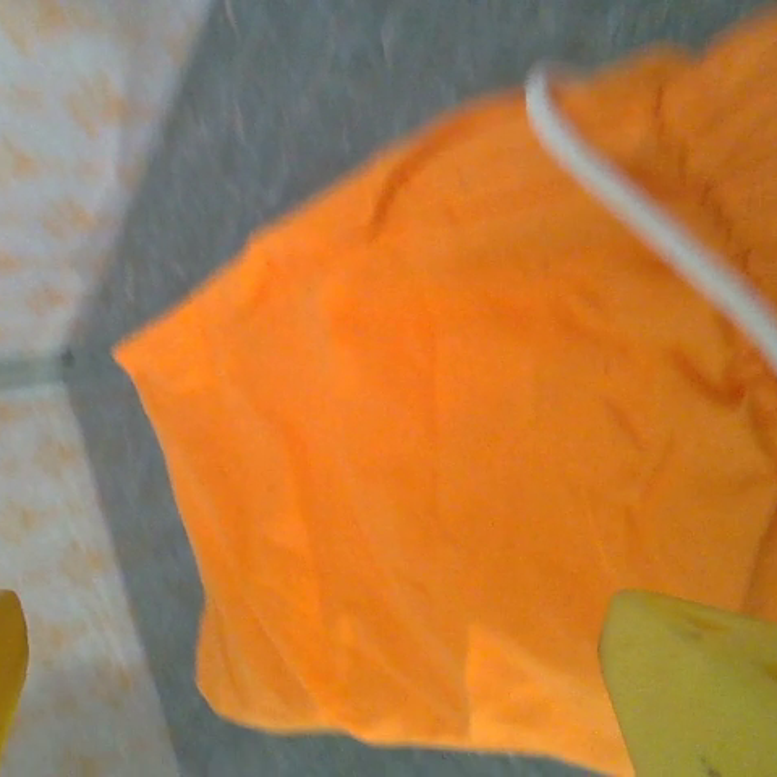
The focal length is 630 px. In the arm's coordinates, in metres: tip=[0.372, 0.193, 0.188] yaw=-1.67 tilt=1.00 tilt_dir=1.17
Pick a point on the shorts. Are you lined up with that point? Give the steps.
Shorts: at (468, 455)
Spot straight below the gripper: (709, 465)
Gap right in the image ≈ -0.088 m
Gap up in the image ≈ -0.023 m
Image right, in the arm's axes = (cos(yaw), sin(yaw)) = (cos(-1.67), sin(-1.67)) = (-0.099, -0.995)
Image up, in the arm's axes = (-sin(yaw), cos(yaw)) = (0.995, -0.099)
Move = gap right × image right + gap up × image up = -0.088 × (-0.099, -0.995) + (-0.023) × (0.995, -0.099) = (-0.014, 0.090) m
Target = tip + move = (0.372, 0.193) + (-0.014, 0.090) = (0.358, 0.283) m
Distance to move = √((-0.014)² + 0.090²) = 0.091 m
Lined up (within 0.02 m)? 0.091 ≥ 0.02, so no
